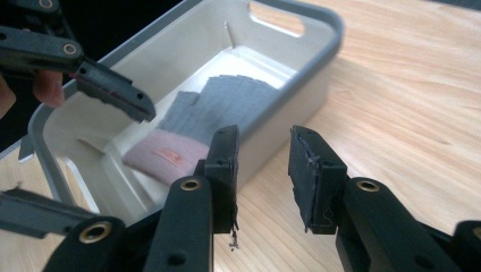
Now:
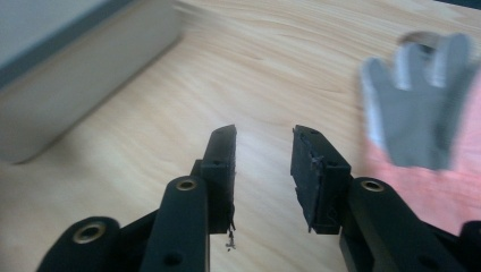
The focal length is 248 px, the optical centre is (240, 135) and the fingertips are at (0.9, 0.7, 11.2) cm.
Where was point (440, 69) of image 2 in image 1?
out of view
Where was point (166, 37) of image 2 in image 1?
[316, 103]
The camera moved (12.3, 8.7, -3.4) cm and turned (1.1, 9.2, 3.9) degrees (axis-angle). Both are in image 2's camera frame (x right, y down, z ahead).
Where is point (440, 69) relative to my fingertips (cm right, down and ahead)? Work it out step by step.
In image 1: out of view, so can't triangulate
Depth by eye ≈ 20.5 cm
Right of the camera ≈ 16.8 cm
Down from the camera ≈ -5.5 cm
From the fingertips = (right, down, depth) - fingertips = (16.8, -5.5, 20.5) - (0.9, 0.7, 11.2) = (15.9, -6.2, 9.3) cm
If I closed now, would that point be between the fingertips? no
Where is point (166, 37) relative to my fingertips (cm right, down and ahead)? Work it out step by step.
In image 1: (316, 103)
Lens distortion: small
Without the rotation = (316, 103) rotated by (-1.1, -9.2, -3.9) degrees = (272, 105)
Shift in x = 272 - 166 = 106 px
Pixels from centre = 272 - 240 = 32 px
Depth = (focal length * move right - pixels from centre * move ahead) / shift = (248 * 12.3 - 32 * (-3.4)) / 106 = (3050.4 - (-108.8)) / 106 = 3159.2 / 106 = 29.8 cm
Right of the camera ≈ -9.0 cm
Down from the camera ≈ -11.9 cm
From the fingertips = (right, down, depth) - fingertips = (-9.0, -11.9, 29.8) - (0.9, 0.7, 11.2) = (-9.9, -12.6, 18.6) cm
If I closed now, would that point be between the fingertips? no
